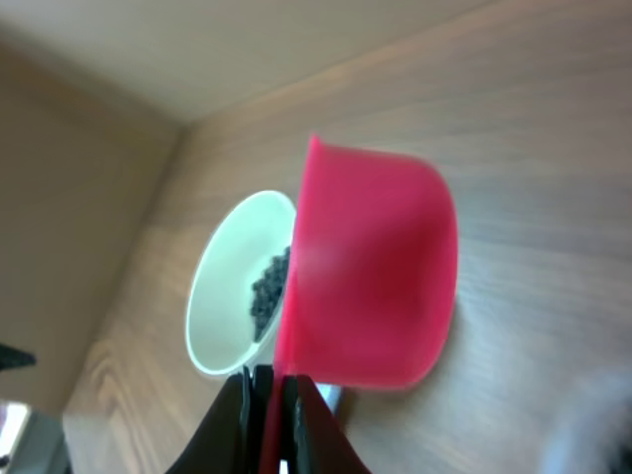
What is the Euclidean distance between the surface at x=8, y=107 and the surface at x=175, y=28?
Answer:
approximately 52.4 centimetres
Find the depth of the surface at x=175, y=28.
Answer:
approximately 64.2 centimetres
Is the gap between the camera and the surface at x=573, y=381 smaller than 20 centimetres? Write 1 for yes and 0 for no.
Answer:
0
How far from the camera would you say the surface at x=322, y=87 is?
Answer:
approximately 60.9 centimetres
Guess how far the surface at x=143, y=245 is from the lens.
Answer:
approximately 97.8 centimetres
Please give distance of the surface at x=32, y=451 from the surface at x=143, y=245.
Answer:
approximately 162.1 centimetres
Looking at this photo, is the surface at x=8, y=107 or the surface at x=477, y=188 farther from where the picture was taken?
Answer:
the surface at x=8, y=107
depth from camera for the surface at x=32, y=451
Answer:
approximately 188.0 centimetres
